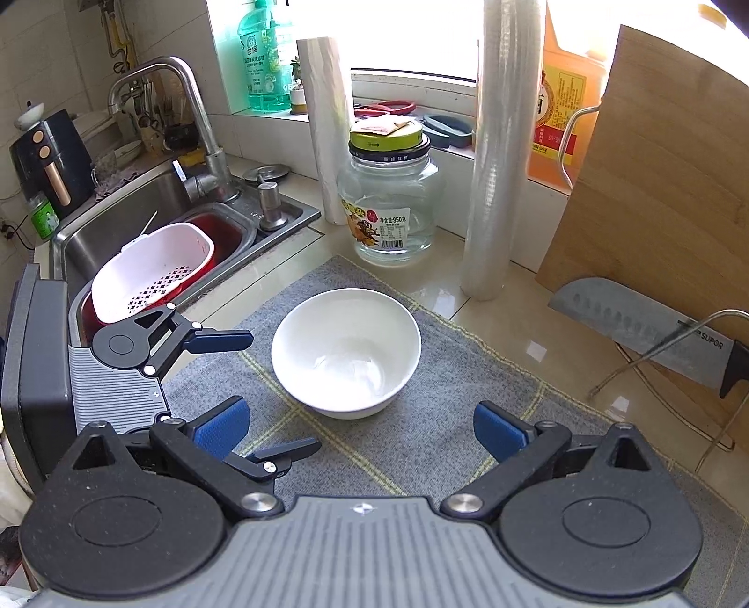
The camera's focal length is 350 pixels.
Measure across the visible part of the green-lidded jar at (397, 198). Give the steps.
Actual span ≈ 10.1 cm
Endpoints: (341, 200), (439, 198)
Apparent span = √((439 - 341)² + (200 - 198)²) = 98 px
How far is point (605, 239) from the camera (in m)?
0.22
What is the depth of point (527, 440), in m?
0.09
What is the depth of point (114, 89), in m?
0.39
